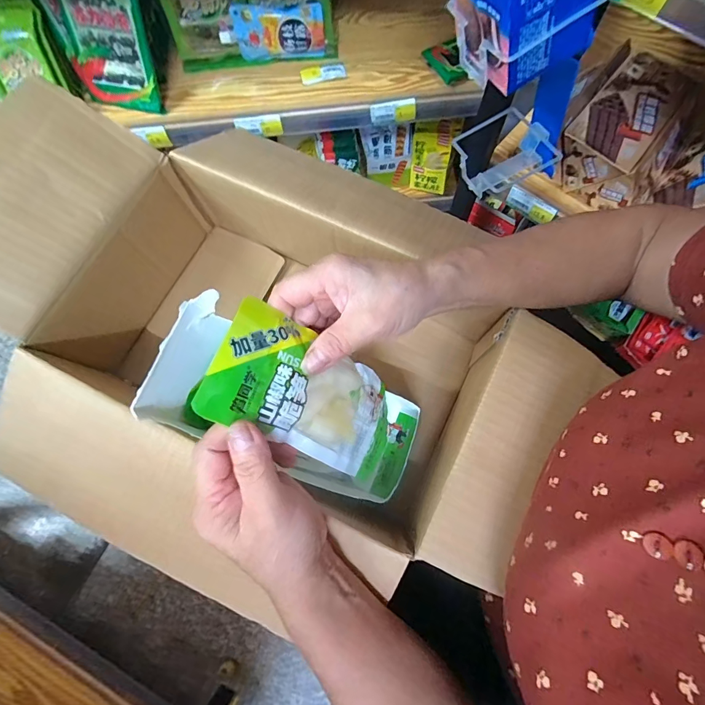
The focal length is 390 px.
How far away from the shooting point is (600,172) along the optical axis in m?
0.514

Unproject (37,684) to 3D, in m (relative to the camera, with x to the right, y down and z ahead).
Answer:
(-0.517, 0.547, 0.693)

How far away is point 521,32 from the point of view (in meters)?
0.292

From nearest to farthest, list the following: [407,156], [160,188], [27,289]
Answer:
[27,289] → [160,188] → [407,156]

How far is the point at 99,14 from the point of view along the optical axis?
0.579 metres

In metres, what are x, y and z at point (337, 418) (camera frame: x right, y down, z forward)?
(-0.010, 0.048, 0.286)

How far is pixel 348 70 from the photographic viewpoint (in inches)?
26.34

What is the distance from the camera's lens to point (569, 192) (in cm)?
56.7

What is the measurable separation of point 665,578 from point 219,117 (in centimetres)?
79.4

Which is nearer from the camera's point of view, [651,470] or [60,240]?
[651,470]

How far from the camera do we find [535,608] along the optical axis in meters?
0.222

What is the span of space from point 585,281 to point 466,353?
159mm

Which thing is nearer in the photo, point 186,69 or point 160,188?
point 160,188

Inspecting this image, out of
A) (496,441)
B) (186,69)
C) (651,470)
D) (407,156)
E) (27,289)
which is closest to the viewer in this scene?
(651,470)

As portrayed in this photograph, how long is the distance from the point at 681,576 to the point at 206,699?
0.861 m

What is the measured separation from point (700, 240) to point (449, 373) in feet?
0.792

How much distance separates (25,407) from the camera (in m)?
0.339

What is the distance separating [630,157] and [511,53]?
0.312m

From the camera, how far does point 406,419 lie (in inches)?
15.77

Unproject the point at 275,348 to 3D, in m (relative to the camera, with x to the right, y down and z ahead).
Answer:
(-0.050, -0.003, 0.260)

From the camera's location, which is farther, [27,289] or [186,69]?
[186,69]

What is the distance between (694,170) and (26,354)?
820 millimetres

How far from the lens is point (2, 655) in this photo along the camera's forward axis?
2.295ft
